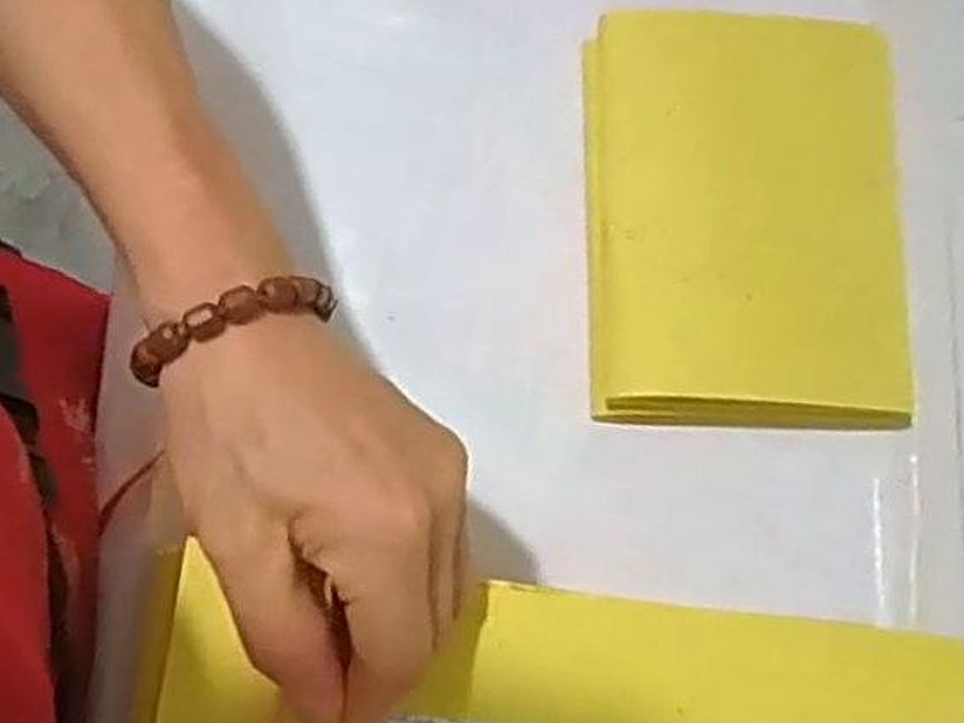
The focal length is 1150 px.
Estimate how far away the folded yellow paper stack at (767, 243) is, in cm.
42.8
